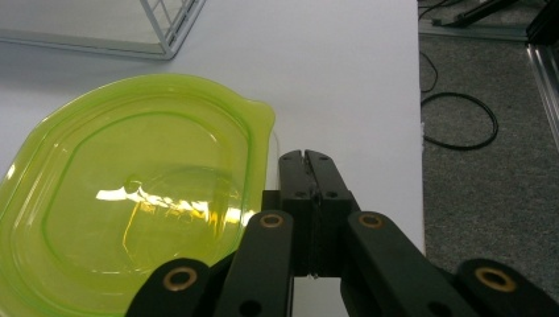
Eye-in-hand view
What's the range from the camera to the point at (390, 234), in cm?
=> 6.6 centimetres
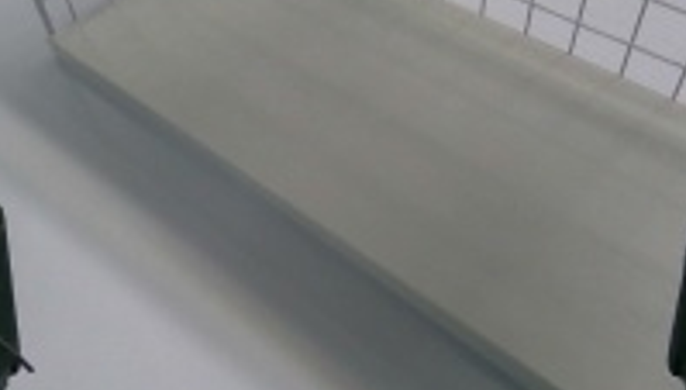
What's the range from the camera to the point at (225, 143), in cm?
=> 34.5 centimetres
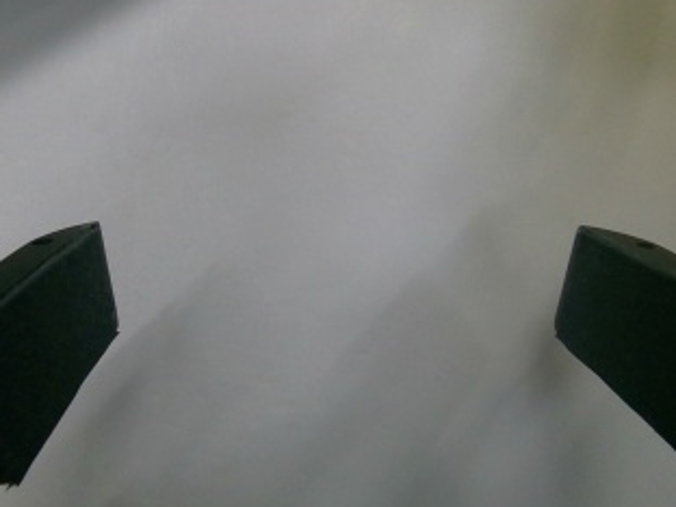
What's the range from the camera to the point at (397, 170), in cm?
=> 13.5 centimetres
